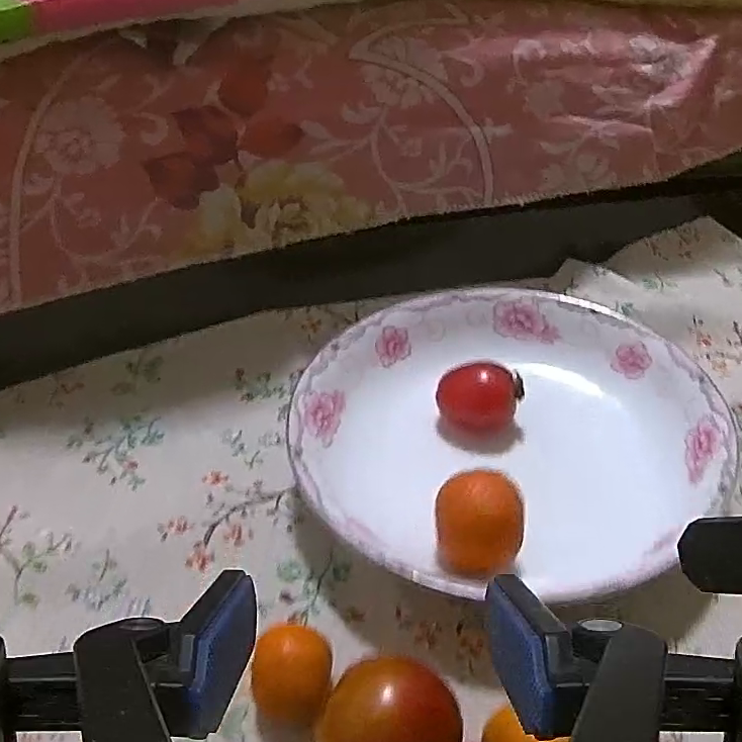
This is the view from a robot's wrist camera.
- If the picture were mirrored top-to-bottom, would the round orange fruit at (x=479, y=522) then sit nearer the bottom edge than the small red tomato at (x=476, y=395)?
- no
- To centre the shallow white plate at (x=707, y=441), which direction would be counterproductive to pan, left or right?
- left
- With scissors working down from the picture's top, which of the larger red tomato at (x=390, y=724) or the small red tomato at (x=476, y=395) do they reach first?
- the small red tomato
